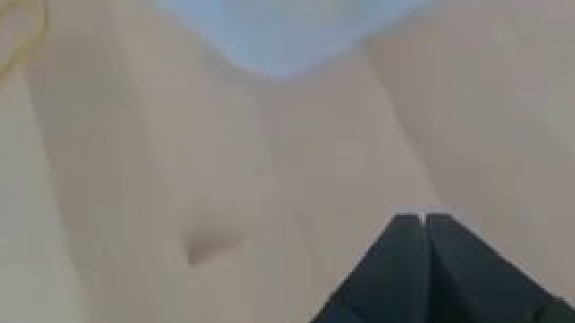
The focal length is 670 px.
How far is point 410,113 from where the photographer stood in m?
0.246

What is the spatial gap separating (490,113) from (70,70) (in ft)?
0.604

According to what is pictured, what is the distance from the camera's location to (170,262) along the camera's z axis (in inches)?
10.10

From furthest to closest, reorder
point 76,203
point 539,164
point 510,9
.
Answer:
point 76,203 > point 510,9 > point 539,164

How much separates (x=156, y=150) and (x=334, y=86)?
0.077 meters

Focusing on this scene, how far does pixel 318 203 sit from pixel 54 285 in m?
0.109

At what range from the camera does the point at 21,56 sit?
317mm

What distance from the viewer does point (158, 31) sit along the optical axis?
0.974ft

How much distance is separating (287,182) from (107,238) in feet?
0.247

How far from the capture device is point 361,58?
10.27 inches

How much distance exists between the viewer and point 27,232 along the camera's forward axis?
11.07 inches

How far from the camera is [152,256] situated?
0.260 m

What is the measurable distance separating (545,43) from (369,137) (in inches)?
2.92

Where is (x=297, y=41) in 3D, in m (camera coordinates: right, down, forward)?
(0.004, -0.045, 0.251)

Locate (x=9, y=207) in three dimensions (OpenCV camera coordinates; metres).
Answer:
(-0.115, 0.019, 0.289)

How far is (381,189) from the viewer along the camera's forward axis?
24.0 cm

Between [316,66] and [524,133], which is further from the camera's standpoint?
[316,66]

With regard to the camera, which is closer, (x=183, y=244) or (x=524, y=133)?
(x=524, y=133)

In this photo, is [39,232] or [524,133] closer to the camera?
[524,133]

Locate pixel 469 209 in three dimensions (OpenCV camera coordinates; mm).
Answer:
(64, 17, 227)

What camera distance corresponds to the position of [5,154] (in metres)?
0.299

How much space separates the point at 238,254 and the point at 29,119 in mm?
121

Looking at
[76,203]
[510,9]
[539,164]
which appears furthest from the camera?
[76,203]
